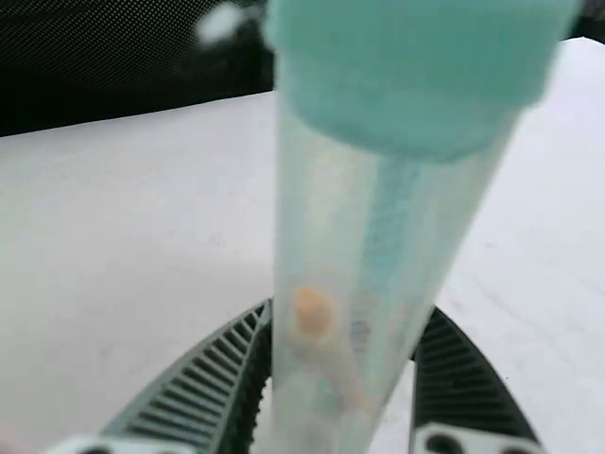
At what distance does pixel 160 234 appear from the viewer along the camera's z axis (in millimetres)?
312

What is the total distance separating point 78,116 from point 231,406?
1.453 feet

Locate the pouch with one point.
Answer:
(378, 237)

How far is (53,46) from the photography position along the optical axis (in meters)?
0.394

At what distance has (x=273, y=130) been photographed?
40.3 cm

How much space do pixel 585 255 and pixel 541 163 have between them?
0.347 feet

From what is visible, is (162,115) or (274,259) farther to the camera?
(162,115)

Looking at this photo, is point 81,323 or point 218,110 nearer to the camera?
point 81,323

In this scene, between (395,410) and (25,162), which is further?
(25,162)

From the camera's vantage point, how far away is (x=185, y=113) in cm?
42.4

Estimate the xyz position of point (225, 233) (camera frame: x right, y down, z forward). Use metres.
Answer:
(-0.056, 0.003, 0.312)

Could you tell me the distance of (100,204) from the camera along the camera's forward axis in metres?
0.333

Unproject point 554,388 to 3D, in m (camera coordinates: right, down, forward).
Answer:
(0.136, 0.085, 0.231)

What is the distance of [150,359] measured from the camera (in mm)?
244

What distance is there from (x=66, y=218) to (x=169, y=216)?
3.04 inches

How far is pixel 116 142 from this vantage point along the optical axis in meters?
0.391

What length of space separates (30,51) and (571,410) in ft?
1.626

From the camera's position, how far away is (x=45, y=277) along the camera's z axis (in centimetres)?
28.5
